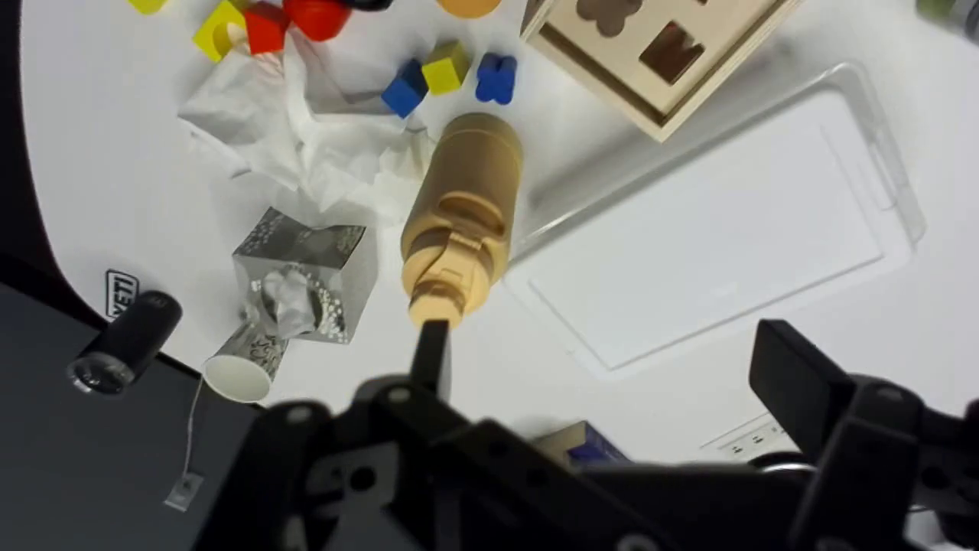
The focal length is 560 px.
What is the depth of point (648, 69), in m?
0.418
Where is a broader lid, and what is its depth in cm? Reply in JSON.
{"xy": [476, 278], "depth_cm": 42.6}
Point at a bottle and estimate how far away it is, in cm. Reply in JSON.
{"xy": [468, 184], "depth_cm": 46.2}
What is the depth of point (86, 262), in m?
0.752
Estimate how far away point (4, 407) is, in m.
1.470
